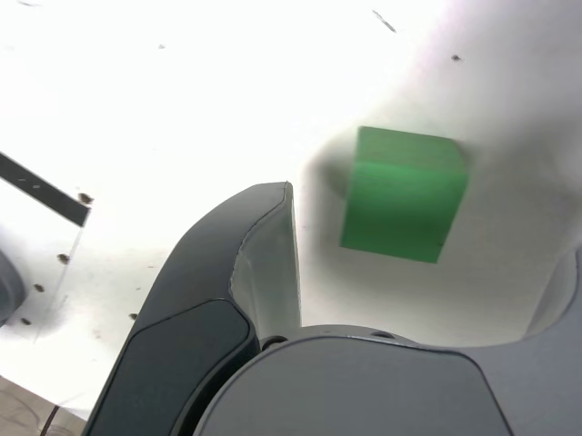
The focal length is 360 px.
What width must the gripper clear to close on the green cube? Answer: 1.6 inches
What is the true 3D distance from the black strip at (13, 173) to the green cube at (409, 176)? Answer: 9.2 inches
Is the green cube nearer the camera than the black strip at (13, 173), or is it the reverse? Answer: the green cube
